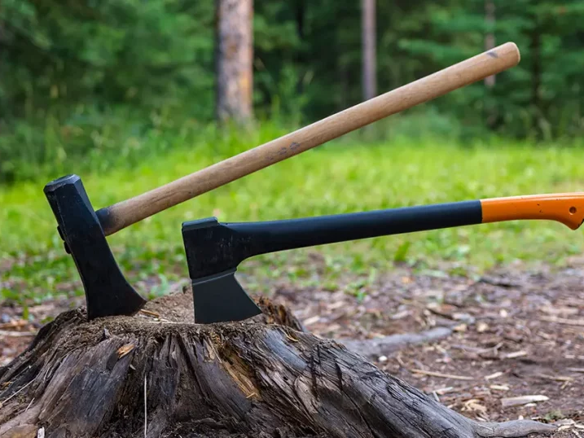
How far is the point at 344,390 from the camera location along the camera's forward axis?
76.3 inches

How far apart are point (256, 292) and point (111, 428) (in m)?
2.24

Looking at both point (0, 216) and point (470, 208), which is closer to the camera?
point (470, 208)

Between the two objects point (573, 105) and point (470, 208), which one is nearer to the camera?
point (470, 208)

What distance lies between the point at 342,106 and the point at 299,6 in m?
4.43

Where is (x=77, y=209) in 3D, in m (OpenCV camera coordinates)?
(-0.69, -0.03, 2.17)

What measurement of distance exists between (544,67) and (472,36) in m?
9.86

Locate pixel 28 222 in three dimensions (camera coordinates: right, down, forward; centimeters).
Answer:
(-234, 3, 598)

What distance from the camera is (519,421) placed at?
213 cm

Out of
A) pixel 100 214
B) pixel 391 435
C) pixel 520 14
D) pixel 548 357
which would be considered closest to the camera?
pixel 391 435

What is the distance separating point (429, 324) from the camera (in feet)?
12.0

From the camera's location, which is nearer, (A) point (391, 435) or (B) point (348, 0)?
(A) point (391, 435)

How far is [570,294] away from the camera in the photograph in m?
4.10

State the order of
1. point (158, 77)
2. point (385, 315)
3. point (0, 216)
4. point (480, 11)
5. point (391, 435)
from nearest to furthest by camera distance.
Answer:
point (391, 435), point (385, 315), point (0, 216), point (158, 77), point (480, 11)

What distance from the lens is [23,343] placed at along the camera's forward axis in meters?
3.35

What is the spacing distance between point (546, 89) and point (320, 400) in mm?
13472

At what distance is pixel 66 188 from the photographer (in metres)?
2.16

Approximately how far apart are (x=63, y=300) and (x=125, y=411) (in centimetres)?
224

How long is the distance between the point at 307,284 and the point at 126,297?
2.24 metres

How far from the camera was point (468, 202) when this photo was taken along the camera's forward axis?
2180mm

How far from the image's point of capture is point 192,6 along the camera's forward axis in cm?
2067

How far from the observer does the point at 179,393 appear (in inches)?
77.8

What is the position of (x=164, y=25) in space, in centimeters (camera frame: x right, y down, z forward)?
(-313, -478, 1640)
